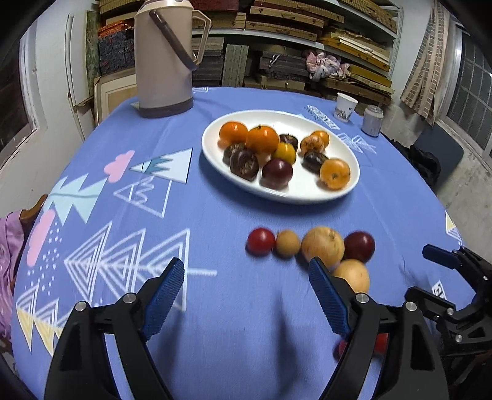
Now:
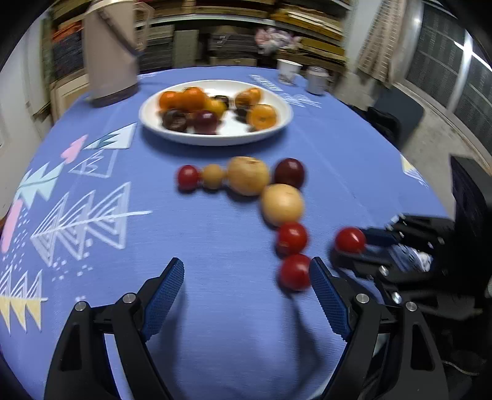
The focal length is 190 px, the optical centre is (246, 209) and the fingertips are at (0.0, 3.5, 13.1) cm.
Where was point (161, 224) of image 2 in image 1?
[229, 290]
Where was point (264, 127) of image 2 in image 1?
[336, 186]
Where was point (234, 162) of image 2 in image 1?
[314, 234]
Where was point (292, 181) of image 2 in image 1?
[361, 256]
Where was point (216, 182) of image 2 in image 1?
[291, 252]
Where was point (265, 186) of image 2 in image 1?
[338, 261]
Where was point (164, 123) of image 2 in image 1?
[230, 163]
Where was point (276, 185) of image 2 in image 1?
[348, 261]
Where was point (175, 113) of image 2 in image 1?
[244, 155]
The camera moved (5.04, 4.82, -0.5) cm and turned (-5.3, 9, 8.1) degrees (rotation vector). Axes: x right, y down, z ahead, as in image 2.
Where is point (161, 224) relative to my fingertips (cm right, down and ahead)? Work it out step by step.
Match in image 1: (229, 290)
Lens distortion: too large to triangulate
Depth by eye ≈ 17.0 cm
Right of the camera ≈ -8.2 cm
Down from the camera ≈ 1.5 cm
From the fingertips = (right, down, depth) - fingertips = (-8.2, 1.5, 17.0) - (0.0, 3.5, 13.1) = (-8.2, -2.0, 3.9) cm
Between the fingers? no
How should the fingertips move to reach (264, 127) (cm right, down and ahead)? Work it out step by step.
Match in image 1: (336, 186)
Lens distortion: too large to triangulate
Depth by eye ≈ 25.5 cm
Right of the camera ≈ 2.6 cm
Down from the camera ≈ -11.8 cm
From the fingertips = (right, down, depth) - fingertips = (2.6, -11.8, 25.5) - (0.0, 3.5, 13.1) = (2.6, -15.3, 12.4) cm
Between the fingers? no
